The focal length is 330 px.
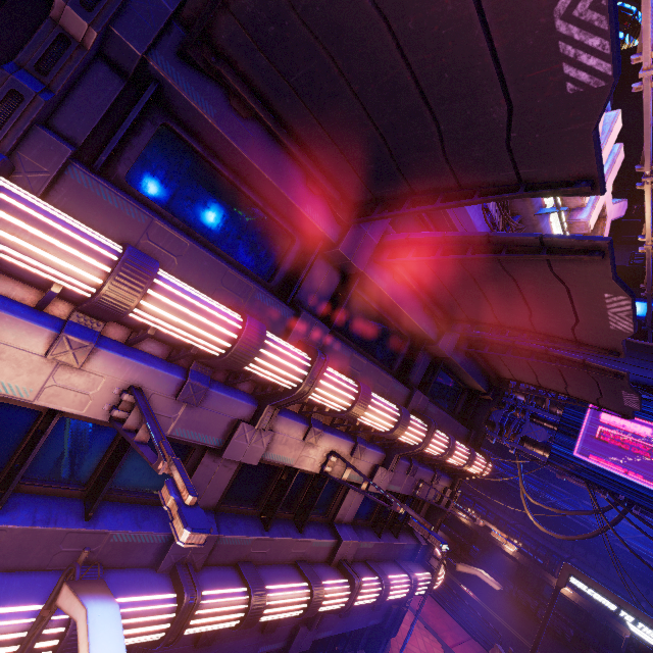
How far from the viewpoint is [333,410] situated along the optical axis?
287 inches

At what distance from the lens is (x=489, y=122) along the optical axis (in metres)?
3.74

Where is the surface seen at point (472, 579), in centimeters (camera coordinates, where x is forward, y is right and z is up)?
(2892, 1297, -2237)

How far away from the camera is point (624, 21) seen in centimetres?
7369

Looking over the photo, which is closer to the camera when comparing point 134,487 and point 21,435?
point 21,435

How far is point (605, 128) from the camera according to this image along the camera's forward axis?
10.7 meters

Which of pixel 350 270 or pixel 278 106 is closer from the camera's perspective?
pixel 278 106

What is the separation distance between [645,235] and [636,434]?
35.2 feet

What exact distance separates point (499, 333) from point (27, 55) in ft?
49.4

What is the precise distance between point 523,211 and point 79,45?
11065 millimetres

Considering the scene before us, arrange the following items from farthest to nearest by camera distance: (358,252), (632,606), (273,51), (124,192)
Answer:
(632,606) → (358,252) → (124,192) → (273,51)

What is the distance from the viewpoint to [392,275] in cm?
819

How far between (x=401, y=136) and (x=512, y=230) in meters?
7.58

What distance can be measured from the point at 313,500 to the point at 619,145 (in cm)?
1581

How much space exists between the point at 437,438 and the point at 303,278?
6.35m

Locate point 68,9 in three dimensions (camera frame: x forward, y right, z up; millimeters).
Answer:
(3574, -2820, 3468)

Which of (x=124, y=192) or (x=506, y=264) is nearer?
(x=124, y=192)

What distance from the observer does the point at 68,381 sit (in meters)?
4.55

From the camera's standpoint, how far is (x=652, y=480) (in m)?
13.5

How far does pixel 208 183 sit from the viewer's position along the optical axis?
18.9ft

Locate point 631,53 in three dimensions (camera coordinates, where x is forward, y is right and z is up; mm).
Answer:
(55156, 51450, 46107)

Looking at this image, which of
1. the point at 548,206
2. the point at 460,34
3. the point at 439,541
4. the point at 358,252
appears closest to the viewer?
the point at 460,34

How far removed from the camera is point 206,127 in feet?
16.6
